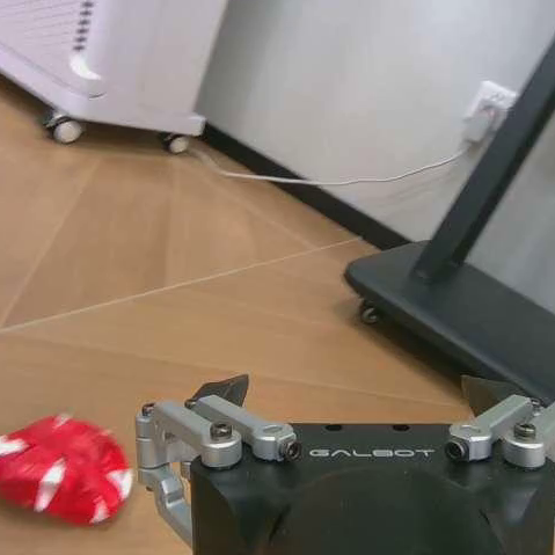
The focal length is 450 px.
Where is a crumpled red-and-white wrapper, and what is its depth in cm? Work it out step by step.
Pixel: (52, 468)
Opposite edges: (38, 512), (70, 418)
Size in pixels = √((70 − 38)² + (512 − 418)²) = 99 px
Real size ≈ 6.2 cm
Distance = focal length × real size ÷ size in pixels = 450 × 6.2 ÷ 99 = 28.2 cm
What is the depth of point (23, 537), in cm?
26.9
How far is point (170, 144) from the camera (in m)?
1.060
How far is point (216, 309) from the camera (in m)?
0.575
